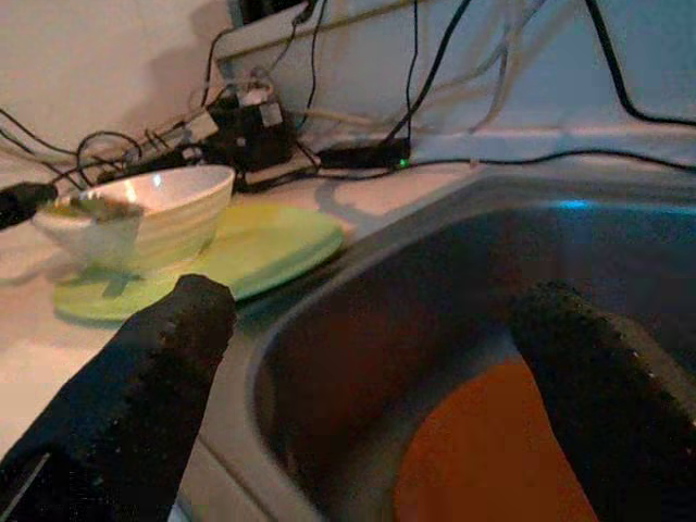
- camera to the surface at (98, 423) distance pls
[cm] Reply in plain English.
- From the lens, the surface at (98, 423) is about 5.4 cm away.
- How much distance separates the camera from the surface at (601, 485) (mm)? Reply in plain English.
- The estimated depth of the surface at (601, 485) from the camera is 72 mm.
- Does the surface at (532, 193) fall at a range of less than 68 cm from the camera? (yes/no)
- Yes
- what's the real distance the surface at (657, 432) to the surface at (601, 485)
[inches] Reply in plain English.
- The estimated distance from the surface at (601, 485) to the surface at (657, 432) is 0.7 in.
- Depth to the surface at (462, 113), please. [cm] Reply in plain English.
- The range from the camera to the surface at (462, 113) is 52.5 cm.
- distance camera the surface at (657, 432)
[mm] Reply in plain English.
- The surface at (657, 432) lies at roughly 61 mm from the camera.
